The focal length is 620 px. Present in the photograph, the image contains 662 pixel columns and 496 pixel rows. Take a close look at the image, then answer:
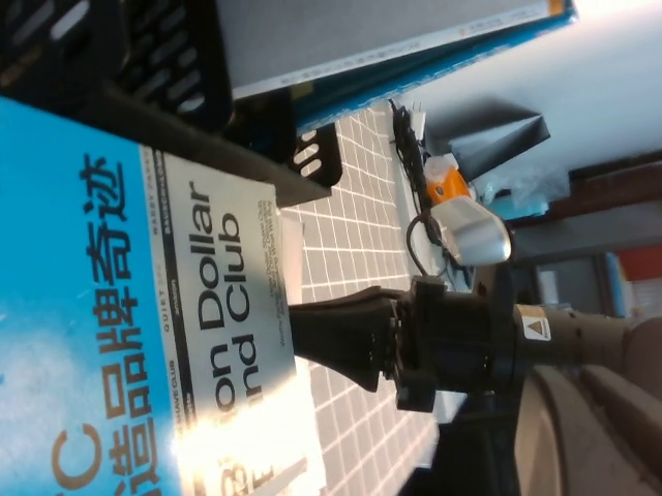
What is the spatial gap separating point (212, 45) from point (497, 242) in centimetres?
17.7

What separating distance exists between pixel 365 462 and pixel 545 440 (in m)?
0.585

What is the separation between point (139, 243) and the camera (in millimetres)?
267

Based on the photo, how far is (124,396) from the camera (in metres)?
0.241

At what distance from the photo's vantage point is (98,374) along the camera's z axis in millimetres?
231

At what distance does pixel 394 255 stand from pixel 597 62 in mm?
794

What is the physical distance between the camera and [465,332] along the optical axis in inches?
14.02

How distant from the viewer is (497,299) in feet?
1.143

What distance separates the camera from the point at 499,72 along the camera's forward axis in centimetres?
136.3

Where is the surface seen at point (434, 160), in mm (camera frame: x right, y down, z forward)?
(216, -192, 1252)

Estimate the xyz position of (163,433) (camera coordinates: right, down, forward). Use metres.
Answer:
(-0.066, 0.072, 0.256)

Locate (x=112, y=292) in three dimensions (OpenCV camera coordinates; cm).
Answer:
(-8.4, 1.4, 24.7)

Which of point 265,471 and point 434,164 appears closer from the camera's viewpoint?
point 265,471

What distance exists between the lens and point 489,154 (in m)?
1.561

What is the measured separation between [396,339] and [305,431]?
7.6 cm

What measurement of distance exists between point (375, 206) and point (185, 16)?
23.27 inches

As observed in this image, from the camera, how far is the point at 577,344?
355 millimetres

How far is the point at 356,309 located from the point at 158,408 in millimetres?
148

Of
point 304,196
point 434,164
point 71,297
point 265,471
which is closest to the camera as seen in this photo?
point 71,297

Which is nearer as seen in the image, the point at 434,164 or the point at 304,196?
the point at 304,196

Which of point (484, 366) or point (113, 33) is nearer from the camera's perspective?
point (113, 33)

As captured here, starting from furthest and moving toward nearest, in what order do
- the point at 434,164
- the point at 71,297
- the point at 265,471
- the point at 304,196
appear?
the point at 434,164 → the point at 304,196 → the point at 265,471 → the point at 71,297

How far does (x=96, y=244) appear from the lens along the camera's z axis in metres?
0.245
